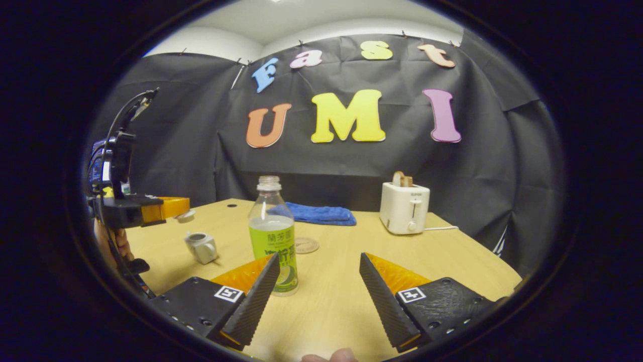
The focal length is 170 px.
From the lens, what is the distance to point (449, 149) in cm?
56.3

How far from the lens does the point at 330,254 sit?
367 mm

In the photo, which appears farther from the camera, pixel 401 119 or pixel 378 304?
pixel 401 119

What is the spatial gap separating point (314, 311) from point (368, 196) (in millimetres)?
632

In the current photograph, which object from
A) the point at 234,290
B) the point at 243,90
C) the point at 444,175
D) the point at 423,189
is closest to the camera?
the point at 234,290

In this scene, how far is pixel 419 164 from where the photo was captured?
2.089ft

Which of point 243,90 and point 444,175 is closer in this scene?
point 444,175

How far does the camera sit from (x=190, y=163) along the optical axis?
0.861 meters

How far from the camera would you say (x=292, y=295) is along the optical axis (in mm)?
224

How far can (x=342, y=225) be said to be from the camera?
0.568 m

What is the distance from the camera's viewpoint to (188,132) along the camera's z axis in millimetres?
867

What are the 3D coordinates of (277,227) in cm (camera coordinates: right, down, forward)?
(-5.1, 4.1, 19.4)

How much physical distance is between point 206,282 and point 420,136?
0.835 metres

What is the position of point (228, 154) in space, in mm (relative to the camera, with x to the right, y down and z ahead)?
(-564, -297, 890)

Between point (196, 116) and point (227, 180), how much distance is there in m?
0.694

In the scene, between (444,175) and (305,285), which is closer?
(305,285)

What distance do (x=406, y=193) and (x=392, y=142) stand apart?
347 mm

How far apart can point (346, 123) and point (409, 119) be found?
30.3cm

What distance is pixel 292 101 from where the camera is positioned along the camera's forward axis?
77.9 centimetres

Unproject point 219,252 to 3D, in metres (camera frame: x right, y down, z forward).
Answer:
(-0.254, 0.158, 0.340)

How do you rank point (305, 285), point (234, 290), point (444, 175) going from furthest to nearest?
1. point (444, 175)
2. point (305, 285)
3. point (234, 290)

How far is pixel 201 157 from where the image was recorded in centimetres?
85.7

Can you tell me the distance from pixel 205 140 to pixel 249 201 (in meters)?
0.577
